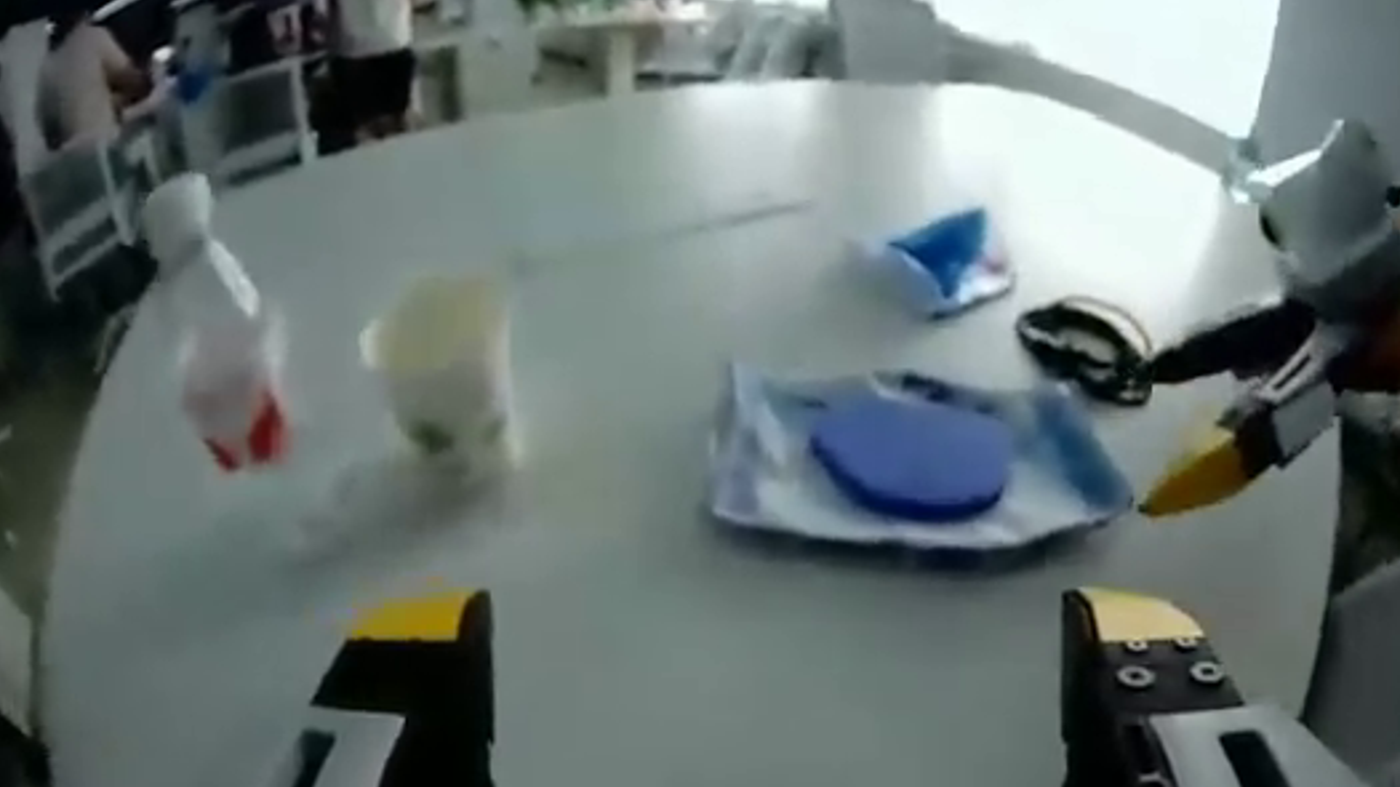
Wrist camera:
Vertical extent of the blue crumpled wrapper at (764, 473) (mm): 21
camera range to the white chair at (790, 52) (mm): 2198
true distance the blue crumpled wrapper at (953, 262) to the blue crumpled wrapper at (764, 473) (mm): 279
